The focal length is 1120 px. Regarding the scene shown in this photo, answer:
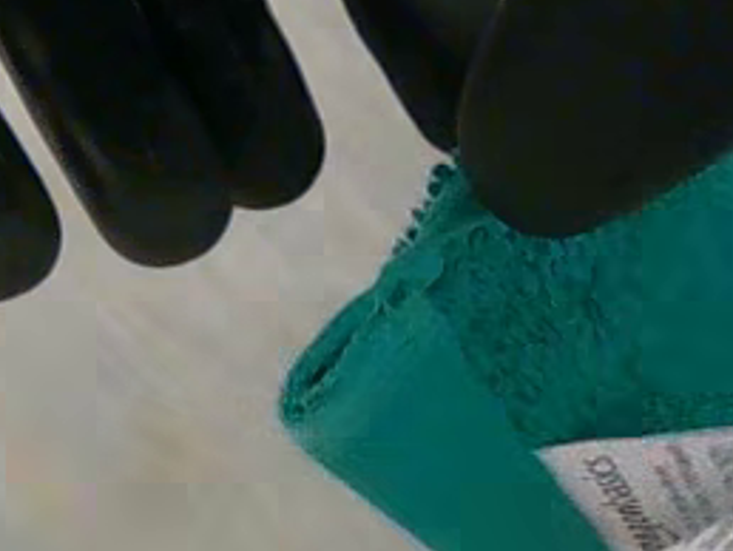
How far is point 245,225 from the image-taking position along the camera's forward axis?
1.890 feet

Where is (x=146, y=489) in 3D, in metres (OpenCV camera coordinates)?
(-0.109, 0.106, 0.543)

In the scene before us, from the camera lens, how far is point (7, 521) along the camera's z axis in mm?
538

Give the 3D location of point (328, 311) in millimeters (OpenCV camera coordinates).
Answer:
(-20, 18, 567)

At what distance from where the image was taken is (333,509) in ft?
1.783

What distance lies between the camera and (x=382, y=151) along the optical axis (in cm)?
58.7

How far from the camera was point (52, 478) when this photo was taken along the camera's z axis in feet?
1.782

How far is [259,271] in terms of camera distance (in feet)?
1.873

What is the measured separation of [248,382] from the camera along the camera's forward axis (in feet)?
1.828

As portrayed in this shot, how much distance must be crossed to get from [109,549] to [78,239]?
158mm

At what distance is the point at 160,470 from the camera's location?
546 mm
